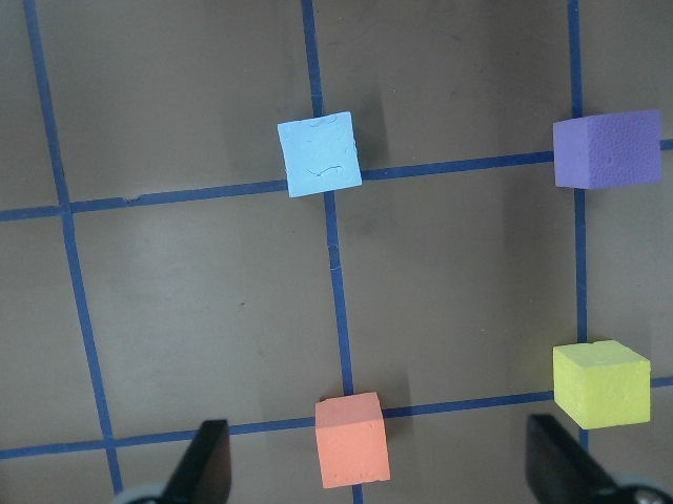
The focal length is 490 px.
The distance between the camera and the purple block at (607, 151) comes out to 0.39 m.
Width-wise, the orange block at (350, 439) comes in at 0.06 m.
The estimated distance from the orange block at (350, 439) to the yellow block at (600, 384) is 0.23 m.
